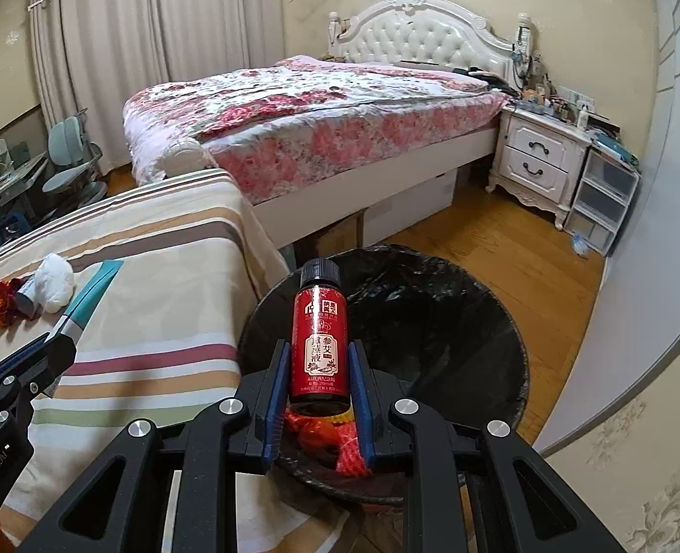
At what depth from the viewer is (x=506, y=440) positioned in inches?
2.39

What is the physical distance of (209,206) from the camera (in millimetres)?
310

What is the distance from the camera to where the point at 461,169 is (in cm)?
152.4

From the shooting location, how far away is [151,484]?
0.048 meters

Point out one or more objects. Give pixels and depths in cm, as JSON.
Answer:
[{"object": "red bottle", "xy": [320, 336], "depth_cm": 11.4}]

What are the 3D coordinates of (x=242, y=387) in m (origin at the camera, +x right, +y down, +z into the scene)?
(-0.030, 0.035, 0.087)

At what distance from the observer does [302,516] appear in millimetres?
188

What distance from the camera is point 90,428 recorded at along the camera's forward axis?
12.1 centimetres

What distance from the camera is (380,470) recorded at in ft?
0.215

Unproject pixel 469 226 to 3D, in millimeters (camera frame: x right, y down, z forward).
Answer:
(633, -242, 1371)

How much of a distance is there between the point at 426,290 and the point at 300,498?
253 mm

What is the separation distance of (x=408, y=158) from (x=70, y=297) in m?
1.083

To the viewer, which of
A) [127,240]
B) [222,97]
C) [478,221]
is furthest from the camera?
[478,221]

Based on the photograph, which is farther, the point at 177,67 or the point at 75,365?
the point at 177,67

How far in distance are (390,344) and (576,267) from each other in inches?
53.29

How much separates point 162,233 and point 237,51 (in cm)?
301.2

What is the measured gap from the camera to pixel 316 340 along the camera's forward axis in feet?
0.370

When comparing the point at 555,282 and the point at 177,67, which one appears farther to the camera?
the point at 177,67
